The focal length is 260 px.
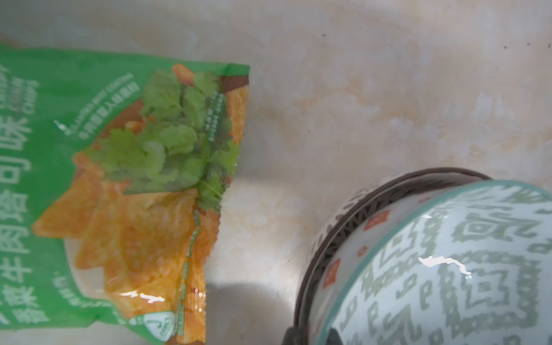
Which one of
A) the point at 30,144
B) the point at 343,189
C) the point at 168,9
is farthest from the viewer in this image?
the point at 343,189

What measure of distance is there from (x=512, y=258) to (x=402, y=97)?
0.09 metres

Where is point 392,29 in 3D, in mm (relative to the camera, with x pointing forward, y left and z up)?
(137, -63, 72)

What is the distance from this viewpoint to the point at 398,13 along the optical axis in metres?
0.14

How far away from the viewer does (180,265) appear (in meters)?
0.11

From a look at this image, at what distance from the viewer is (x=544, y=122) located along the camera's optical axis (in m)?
0.16

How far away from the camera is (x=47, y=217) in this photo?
0.09 m

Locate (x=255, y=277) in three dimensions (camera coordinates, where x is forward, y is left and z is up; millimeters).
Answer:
(151, 11, -58)

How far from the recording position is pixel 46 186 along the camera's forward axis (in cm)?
9.3

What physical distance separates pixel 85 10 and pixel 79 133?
0.197 feet

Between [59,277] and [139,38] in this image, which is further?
[139,38]

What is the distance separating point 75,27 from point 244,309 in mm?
153

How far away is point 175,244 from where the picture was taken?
0.11 metres

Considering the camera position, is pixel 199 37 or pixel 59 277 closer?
pixel 59 277

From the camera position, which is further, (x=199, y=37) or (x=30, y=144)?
(x=199, y=37)

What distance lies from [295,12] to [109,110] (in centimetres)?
9.2

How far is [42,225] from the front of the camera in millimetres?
94

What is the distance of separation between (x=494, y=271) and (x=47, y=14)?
0.23 m

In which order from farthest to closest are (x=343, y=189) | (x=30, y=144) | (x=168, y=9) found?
(x=343, y=189) > (x=168, y=9) > (x=30, y=144)

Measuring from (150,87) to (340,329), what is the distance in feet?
0.37

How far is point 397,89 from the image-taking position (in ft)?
0.47

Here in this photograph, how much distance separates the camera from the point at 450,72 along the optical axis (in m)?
0.14

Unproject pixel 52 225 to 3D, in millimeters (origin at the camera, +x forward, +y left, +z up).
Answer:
(94, 74, -17)
